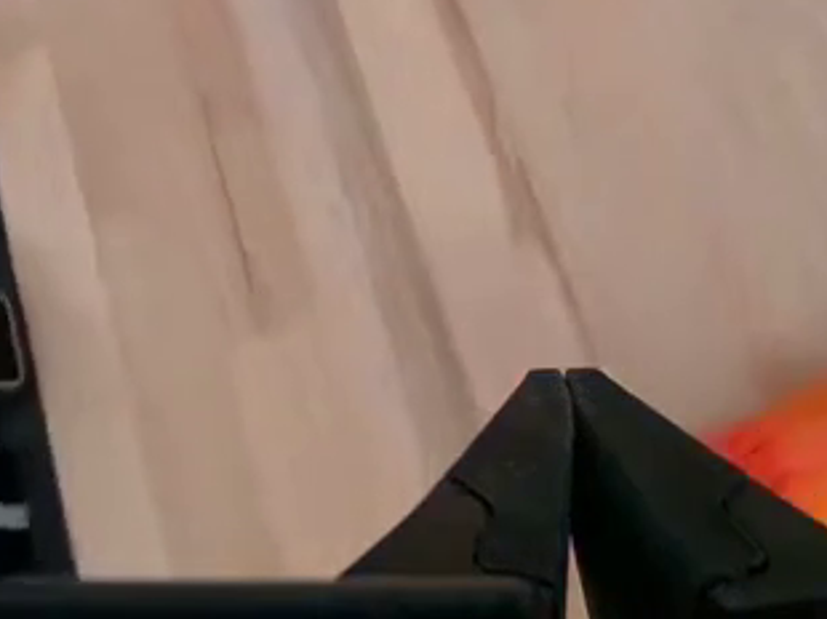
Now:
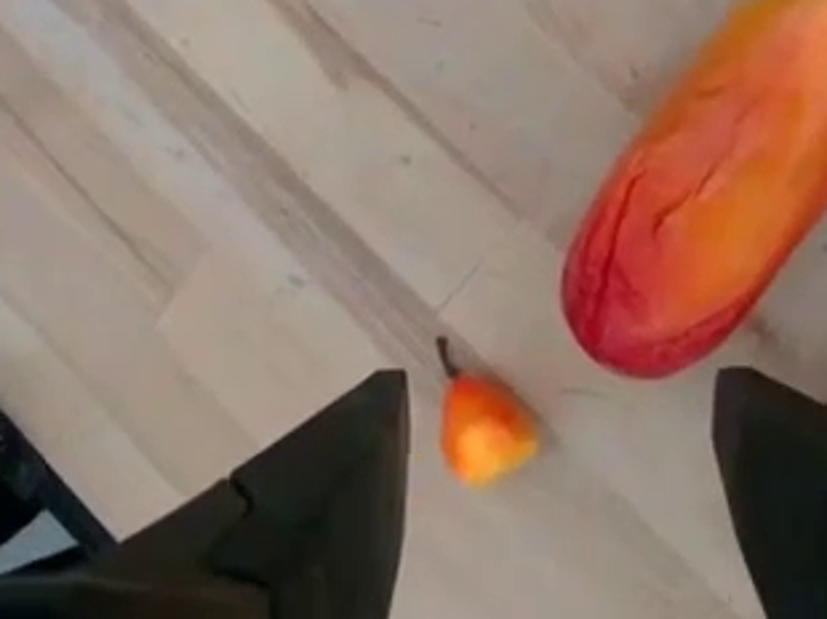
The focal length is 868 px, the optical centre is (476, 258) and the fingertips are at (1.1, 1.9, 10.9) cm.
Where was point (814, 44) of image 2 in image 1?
out of view
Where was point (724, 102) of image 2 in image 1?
out of view
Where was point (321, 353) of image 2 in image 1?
[376, 461]
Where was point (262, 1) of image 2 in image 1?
[481, 137]
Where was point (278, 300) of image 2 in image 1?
[359, 390]
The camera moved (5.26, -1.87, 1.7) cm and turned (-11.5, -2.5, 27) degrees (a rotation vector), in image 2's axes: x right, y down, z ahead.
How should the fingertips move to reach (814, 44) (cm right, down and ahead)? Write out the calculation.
In image 1: out of view, so can't triangulate
Depth by eye ≈ 19.6 cm
Right of the camera = (x - centre x) * depth / focal length = (814 - 476) * 19.6 / 868 = 7.6 cm
Down from the camera = (y - centre y) * depth / focal length = (44 - 258) * 19.6 / 868 = -4.8 cm
From the fingertips = (right, down, depth) - fingertips = (7.6, -4.8, 19.6) - (1.1, 1.9, 10.9) = (6.5, -6.7, 8.7) cm
If I closed now, would that point be between the fingertips? no
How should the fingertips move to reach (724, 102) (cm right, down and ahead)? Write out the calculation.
In image 1: out of view, so can't triangulate
Depth by eye ≈ 20.5 cm
Right of the camera = (x - centre x) * depth / focal length = (724 - 476) * 20.5 / 868 = 5.9 cm
Down from the camera = (y - centre y) * depth / focal length = (102 - 258) * 20.5 / 868 = -3.7 cm
From the fingertips = (right, down, depth) - fingertips = (5.9, -3.7, 20.5) - (1.1, 1.9, 10.9) = (4.8, -5.6, 9.6) cm
If I closed now, would that point be between the fingertips? no
